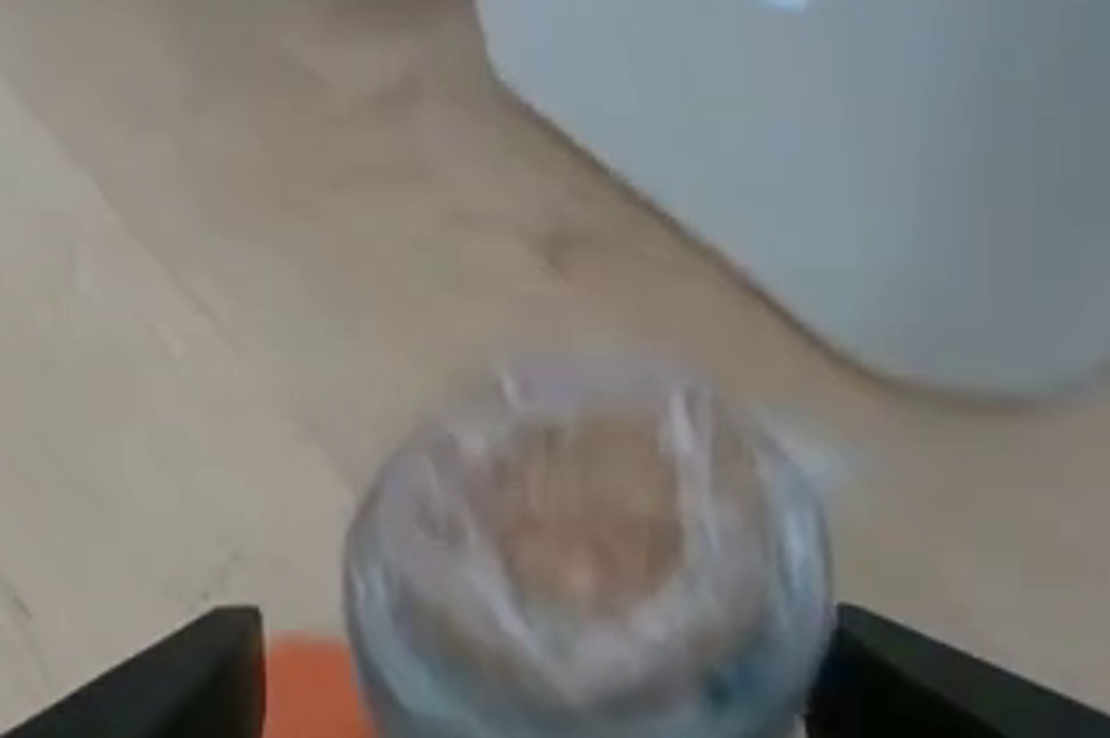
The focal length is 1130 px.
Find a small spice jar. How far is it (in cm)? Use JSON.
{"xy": [590, 631], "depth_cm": 8.0}
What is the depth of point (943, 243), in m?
0.129
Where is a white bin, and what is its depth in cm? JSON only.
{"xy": [1045, 61], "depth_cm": 10.4}
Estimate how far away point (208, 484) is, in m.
0.160
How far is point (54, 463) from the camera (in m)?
0.165
